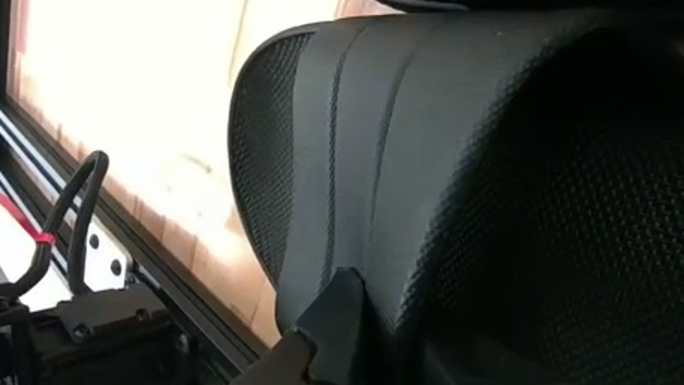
From the viewpoint of this photo, pixel (139, 9) is 10.9 inches away.
From the viewpoint of this photo, pixel (101, 213) is 11.4 inches away.
From the viewpoint of this photo, pixel (17, 292) is 7.7 inches away.
From the viewpoint of this photo, pixel (440, 378) is 2.4 inches away.
From the viewpoint of this photo, pixel (240, 63) is 8.6 inches away.
From the viewpoint of this photo, pixel (214, 267) is 9.5 inches away.
